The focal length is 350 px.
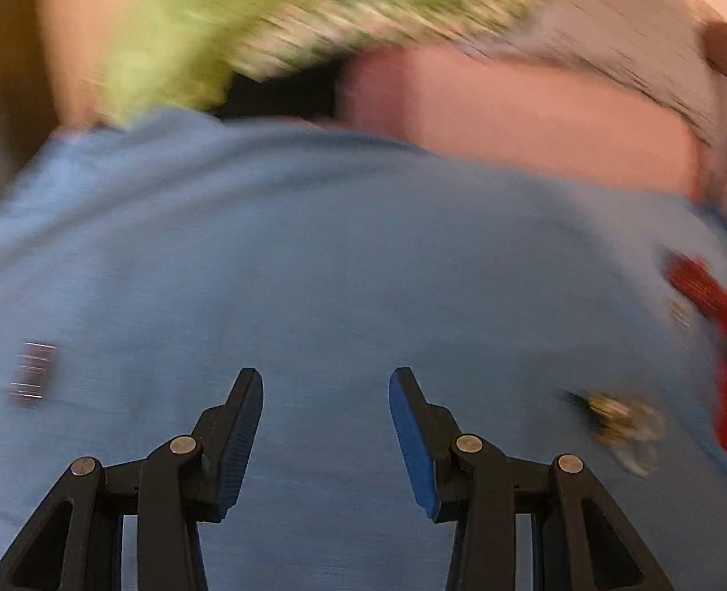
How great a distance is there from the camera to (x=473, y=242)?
1.064 feet

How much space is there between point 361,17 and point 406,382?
1.775 feet

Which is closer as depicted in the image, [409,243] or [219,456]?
[219,456]

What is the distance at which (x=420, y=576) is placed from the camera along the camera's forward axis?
0.128 meters

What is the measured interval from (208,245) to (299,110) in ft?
1.170

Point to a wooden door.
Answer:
[5, 49]

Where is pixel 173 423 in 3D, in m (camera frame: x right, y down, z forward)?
(-0.109, 0.076, 0.173)

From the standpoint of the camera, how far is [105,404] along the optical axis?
170 millimetres

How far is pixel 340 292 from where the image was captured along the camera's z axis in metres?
0.264

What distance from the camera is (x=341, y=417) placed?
0.193 metres

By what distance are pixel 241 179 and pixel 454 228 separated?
0.795ft

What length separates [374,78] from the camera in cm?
47.9

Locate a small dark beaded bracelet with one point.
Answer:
[32, 374]

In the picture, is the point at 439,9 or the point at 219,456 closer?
the point at 219,456

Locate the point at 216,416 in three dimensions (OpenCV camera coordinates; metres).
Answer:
(-0.040, 0.034, 0.087)

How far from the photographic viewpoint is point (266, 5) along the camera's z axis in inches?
16.76

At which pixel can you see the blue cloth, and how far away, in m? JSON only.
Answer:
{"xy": [330, 248], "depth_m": 0.302}

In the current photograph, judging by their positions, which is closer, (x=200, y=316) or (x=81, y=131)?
(x=200, y=316)

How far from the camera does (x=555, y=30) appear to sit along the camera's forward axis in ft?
1.245

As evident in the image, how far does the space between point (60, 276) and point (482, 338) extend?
37.0 centimetres
